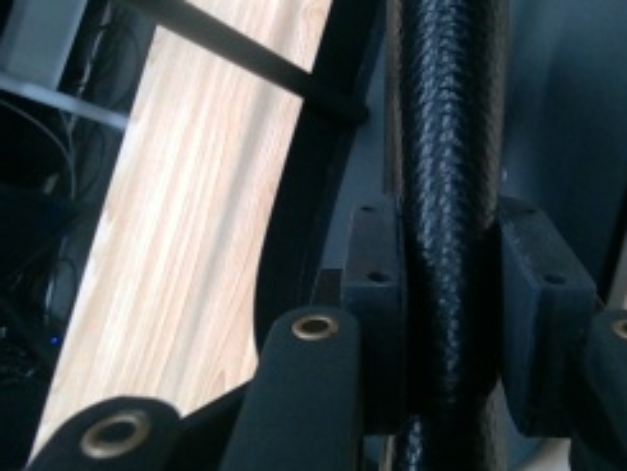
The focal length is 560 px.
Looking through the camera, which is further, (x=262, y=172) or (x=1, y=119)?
(x=1, y=119)

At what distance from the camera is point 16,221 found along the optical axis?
1482mm

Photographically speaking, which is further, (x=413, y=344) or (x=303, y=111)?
(x=303, y=111)

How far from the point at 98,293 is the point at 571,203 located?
33.7cm

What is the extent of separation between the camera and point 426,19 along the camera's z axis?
0.308 feet

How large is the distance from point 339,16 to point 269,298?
137 mm

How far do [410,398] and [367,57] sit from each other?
21.7cm

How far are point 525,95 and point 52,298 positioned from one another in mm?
1775

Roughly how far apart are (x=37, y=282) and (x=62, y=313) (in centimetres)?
15.1

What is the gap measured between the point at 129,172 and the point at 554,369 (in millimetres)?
388

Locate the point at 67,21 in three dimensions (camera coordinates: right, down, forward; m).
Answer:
(-0.597, -0.527, 1.420)

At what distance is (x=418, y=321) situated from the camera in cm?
9.1

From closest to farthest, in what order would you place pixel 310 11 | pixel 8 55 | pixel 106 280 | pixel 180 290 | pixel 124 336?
pixel 310 11 → pixel 180 290 → pixel 124 336 → pixel 106 280 → pixel 8 55

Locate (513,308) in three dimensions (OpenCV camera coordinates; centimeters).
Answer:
(3.1, 1.1, 8.3)

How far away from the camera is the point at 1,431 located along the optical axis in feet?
4.561

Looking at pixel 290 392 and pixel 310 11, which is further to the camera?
pixel 310 11

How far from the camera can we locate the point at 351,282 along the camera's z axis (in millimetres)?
79

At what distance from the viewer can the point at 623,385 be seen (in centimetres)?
5.9

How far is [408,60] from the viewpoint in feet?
0.322

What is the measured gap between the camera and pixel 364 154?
0.884 ft

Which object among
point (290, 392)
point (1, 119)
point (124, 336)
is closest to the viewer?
point (290, 392)

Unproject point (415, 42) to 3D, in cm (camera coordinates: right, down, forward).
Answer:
(1.8, -3.5, 9.6)

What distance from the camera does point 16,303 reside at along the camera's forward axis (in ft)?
5.751
